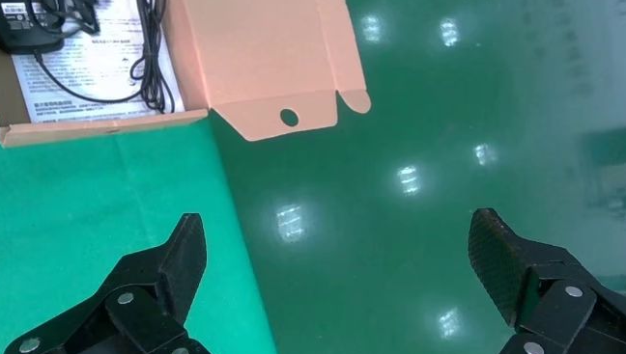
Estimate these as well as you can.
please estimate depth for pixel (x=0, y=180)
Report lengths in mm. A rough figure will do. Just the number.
353
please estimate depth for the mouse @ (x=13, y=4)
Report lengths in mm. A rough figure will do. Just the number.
373
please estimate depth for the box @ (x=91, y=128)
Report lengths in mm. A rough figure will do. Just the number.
371
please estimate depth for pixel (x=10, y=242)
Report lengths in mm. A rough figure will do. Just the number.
350
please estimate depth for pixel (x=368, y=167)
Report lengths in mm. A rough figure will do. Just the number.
672
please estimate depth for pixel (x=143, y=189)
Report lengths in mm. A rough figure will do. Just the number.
432
